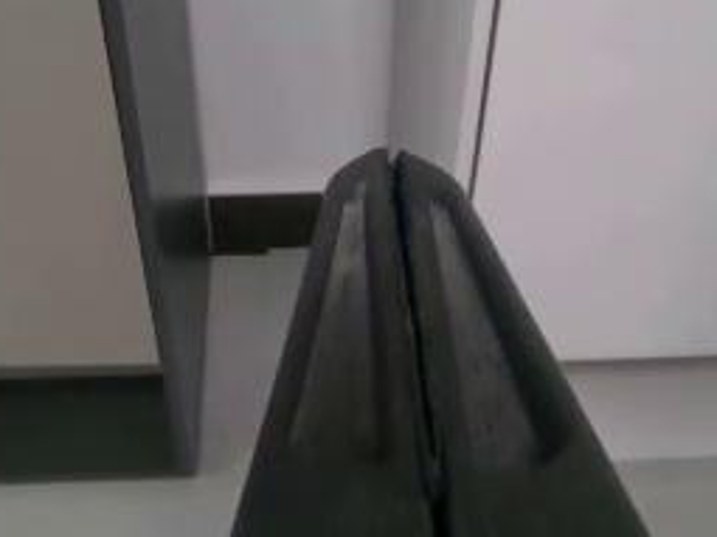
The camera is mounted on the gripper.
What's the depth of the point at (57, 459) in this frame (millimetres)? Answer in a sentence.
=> The point at (57, 459) sits 707 mm from the camera.
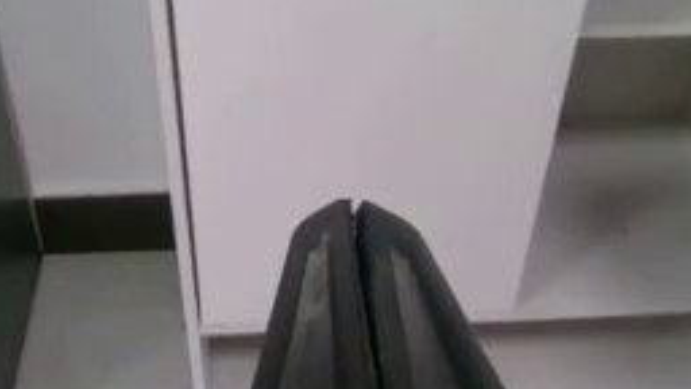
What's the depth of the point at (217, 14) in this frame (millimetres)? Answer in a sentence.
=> The point at (217, 14) sits 514 mm from the camera.
